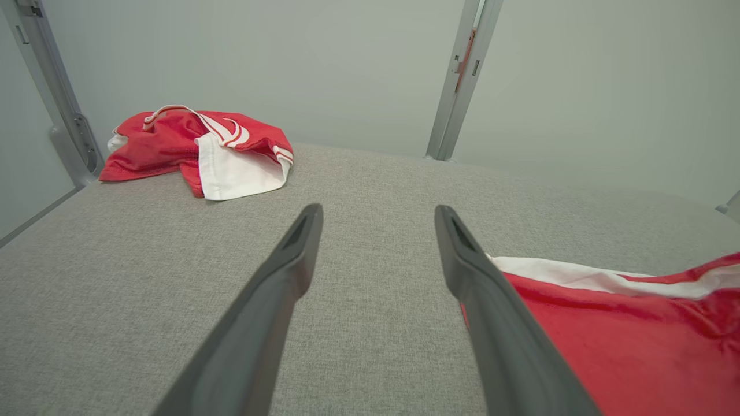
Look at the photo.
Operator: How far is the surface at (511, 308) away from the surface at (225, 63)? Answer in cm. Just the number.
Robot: 79.2
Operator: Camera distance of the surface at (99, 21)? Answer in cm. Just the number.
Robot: 61.3
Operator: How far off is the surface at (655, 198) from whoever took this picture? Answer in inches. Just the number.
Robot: 19.1
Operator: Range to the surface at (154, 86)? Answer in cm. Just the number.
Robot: 69.9
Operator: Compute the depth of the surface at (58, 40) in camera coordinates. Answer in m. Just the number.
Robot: 0.633
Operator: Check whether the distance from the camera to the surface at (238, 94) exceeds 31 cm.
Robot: yes
